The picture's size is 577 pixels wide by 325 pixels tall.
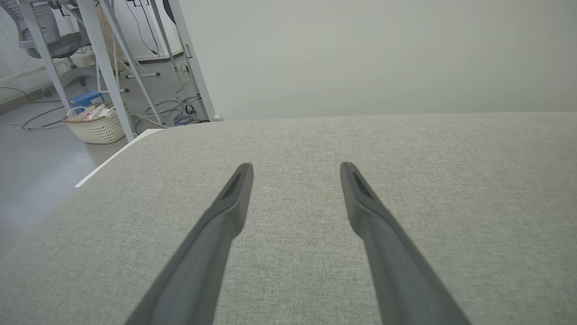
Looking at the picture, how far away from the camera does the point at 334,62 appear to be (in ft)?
1.758

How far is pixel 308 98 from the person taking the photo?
0.608 m

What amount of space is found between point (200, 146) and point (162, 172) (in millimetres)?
65

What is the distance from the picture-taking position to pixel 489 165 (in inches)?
8.95

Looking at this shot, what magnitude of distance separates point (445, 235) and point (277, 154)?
0.629 ft

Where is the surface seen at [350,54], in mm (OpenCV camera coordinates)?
(149, -239, 517)

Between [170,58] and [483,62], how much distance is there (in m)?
2.611

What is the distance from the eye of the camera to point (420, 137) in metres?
0.286

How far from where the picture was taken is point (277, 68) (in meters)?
0.573

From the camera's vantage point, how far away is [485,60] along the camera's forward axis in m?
0.463

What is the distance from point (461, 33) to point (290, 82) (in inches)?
15.34

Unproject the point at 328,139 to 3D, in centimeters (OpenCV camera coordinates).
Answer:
(5.7, -2.2, 30.4)

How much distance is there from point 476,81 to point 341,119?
388 millimetres

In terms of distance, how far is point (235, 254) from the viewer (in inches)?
7.15

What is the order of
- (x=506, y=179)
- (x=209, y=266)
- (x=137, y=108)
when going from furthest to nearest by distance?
(x=137, y=108) → (x=506, y=179) → (x=209, y=266)

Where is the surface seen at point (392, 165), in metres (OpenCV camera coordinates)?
(0.117, 0.012, 0.243)

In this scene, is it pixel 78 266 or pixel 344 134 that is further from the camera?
pixel 344 134

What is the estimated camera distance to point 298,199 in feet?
0.721

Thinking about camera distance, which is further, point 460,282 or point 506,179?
point 506,179

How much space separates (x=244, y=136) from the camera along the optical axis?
0.339 meters

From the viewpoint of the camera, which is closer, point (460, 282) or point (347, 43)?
point (460, 282)

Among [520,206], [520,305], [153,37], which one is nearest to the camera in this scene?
[520,305]

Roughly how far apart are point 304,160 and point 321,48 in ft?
1.214
